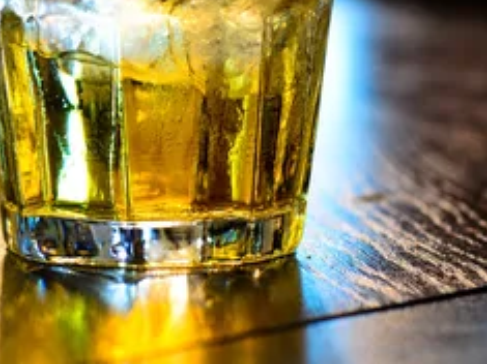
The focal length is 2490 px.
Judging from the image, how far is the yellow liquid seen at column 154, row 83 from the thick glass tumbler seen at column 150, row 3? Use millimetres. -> 16 millimetres.
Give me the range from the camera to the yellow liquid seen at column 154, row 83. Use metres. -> 0.495 metres.
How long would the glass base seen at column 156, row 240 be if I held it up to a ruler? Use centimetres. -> 5.8 centimetres.
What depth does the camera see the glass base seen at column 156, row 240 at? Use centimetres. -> 48.2 centimetres.
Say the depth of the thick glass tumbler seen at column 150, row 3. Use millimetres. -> 496 millimetres.
